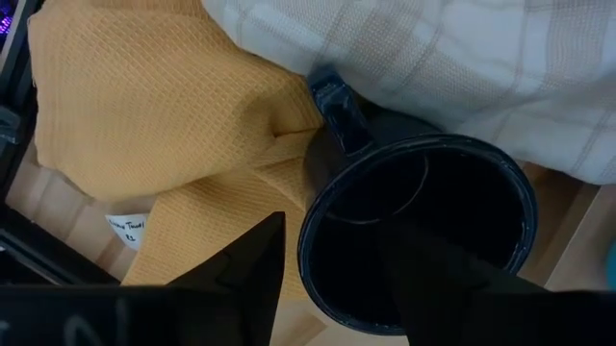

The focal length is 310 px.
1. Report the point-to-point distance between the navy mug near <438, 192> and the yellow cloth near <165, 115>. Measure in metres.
roughly 0.159m
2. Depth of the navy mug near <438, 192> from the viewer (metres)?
roughly 0.179m
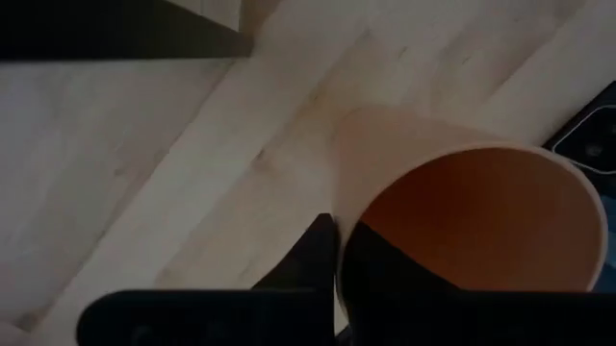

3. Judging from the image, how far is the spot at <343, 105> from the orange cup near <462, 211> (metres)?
roughly 0.107m
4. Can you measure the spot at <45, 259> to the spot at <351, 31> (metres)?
roughly 0.284m
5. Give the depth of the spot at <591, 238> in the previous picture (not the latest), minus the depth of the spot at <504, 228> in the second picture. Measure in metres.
0.057m
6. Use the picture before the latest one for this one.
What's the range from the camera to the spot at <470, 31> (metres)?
roughly 0.143m
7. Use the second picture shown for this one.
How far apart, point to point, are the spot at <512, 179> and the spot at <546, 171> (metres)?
roughly 0.021m
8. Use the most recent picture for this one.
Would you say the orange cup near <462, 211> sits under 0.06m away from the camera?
no
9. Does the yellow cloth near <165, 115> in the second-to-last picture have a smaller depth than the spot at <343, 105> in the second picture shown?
yes
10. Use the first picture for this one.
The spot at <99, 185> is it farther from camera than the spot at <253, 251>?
yes
